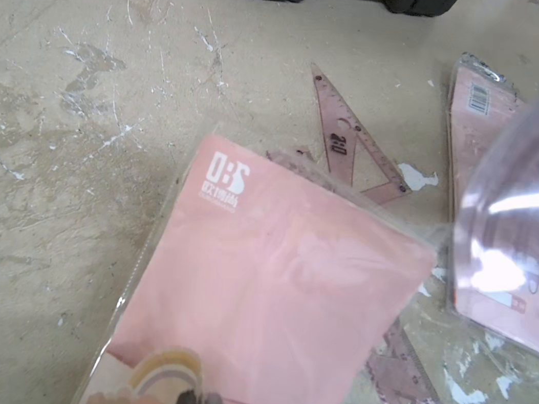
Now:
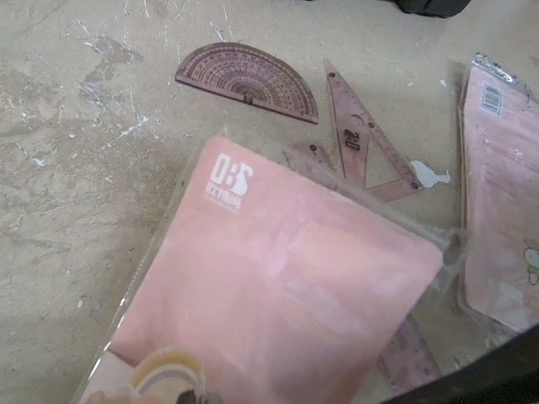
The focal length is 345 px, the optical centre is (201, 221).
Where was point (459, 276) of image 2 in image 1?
[448, 280]
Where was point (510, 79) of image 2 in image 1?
[497, 78]
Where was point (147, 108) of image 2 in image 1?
[130, 117]
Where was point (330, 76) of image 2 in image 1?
[316, 79]
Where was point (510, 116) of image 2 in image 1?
[497, 115]
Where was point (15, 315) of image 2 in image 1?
out of view
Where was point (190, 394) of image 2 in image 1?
on the gripper
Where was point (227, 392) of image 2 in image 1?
moved
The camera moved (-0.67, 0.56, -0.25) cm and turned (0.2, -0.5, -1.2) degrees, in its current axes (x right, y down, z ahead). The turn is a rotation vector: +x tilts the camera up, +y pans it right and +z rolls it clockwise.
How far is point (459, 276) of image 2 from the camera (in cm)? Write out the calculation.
Match in image 1: (448, 280)
Lens distortion: small
With the camera's turn undone = (448, 280) rotated by (-0.2, 0.5, 1.2) degrees = (451, 287)
Parallax in y = 287 - 276 = 11 px
Pixels from centre = 287 - 221 = 66 px
Depth = (focal length * move down - pixels from centre * move ahead) / parallax = (345 * 0.56 - 66 * (-0.25)) / 11 = (193.2 - (-16.5)) / 11 = 209.7 / 11 = 19.1 cm
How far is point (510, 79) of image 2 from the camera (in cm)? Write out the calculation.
Match in image 1: (497, 78)
Lens distortion: small, but non-square pixels can throw off triangulation
Depth by eye ≈ 29.9 cm
